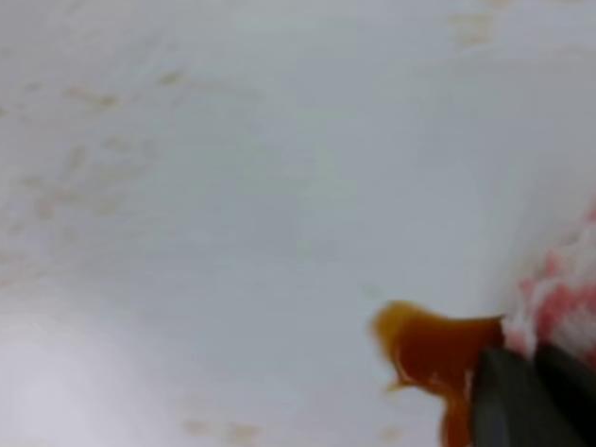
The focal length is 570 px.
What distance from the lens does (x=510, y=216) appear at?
0.133m

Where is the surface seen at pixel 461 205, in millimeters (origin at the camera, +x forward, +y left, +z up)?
(135, -38, 4)

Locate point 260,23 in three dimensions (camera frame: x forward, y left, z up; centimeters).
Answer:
(14.3, 0.9, 4.9)

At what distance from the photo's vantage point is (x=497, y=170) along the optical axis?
0.134 meters

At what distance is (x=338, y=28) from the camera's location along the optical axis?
14.0 cm

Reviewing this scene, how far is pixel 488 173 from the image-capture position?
134 mm

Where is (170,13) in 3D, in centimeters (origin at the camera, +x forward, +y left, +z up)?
(14.7, 3.2, 5.3)

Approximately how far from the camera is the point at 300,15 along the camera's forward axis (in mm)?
142

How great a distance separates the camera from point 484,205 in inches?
5.27

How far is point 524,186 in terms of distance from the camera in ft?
0.434

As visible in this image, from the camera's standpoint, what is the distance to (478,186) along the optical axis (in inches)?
5.29

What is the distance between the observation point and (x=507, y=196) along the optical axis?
0.133m
